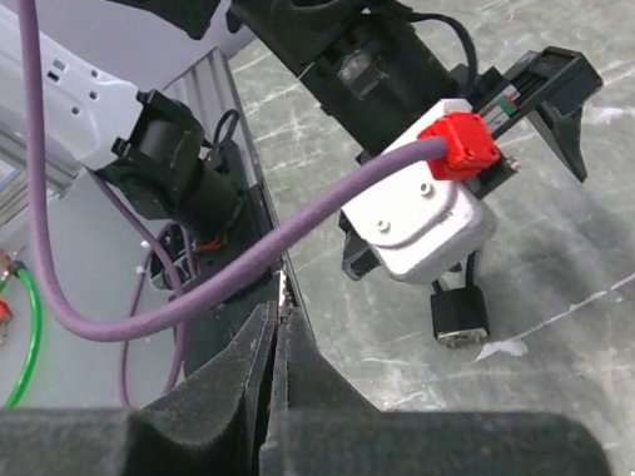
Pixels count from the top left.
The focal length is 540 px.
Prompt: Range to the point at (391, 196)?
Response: 19.8cm

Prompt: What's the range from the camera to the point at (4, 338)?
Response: 67.0cm

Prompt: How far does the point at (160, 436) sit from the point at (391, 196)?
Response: 16.6cm

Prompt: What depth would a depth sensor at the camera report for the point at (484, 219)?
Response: 19.2cm

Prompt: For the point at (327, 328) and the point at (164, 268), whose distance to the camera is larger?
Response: The point at (164, 268)

